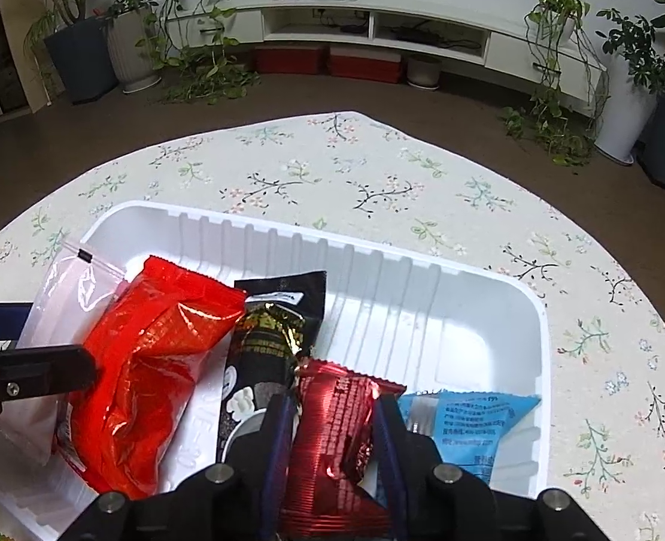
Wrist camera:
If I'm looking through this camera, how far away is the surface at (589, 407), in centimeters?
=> ~16.0 cm
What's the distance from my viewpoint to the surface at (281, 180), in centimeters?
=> ~28.8 cm
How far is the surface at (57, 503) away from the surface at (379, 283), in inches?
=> ~8.5 in
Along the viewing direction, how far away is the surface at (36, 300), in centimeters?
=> ~14.4 cm
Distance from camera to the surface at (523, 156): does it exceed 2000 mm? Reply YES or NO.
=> NO
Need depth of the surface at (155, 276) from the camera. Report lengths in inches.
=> ~6.4 in
